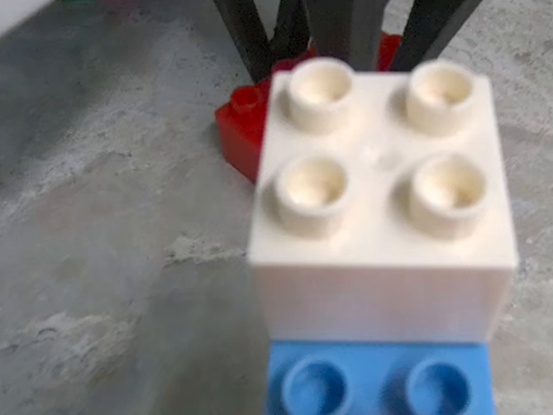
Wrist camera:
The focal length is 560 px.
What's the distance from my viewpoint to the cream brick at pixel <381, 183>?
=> Looks like 2.8 inches.
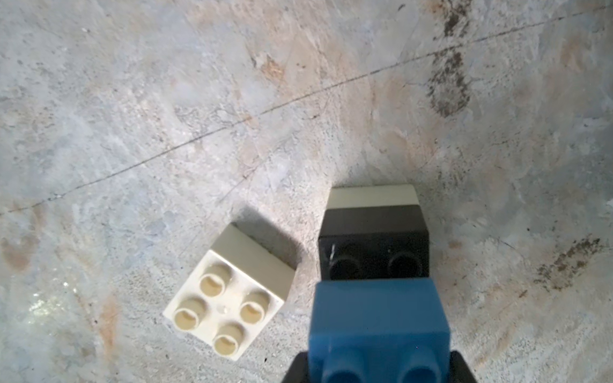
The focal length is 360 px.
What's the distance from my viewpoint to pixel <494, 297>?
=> Looks like 5.7 inches.
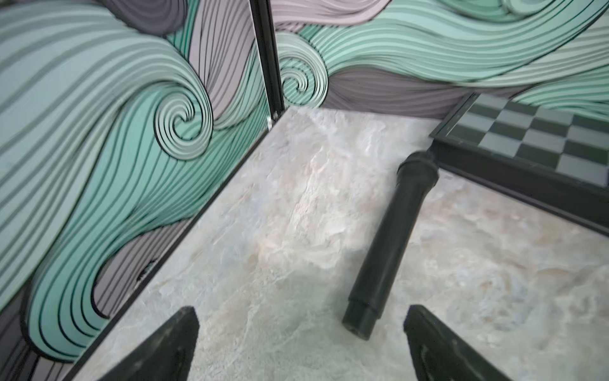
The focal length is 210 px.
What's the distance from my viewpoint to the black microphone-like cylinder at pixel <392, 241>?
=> Looks like 8.8 inches.
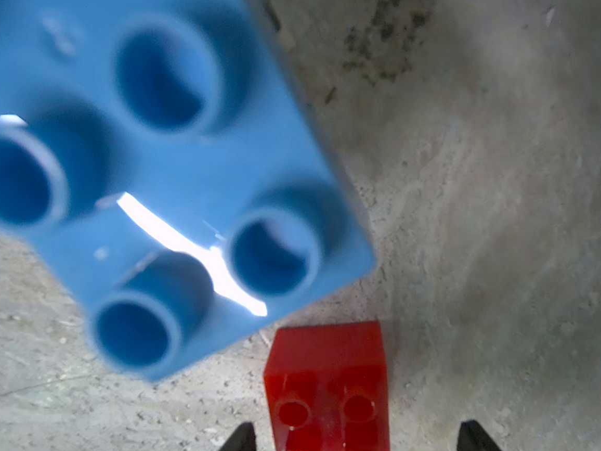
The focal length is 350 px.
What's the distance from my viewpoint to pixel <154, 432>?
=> Looks like 4.9 inches.
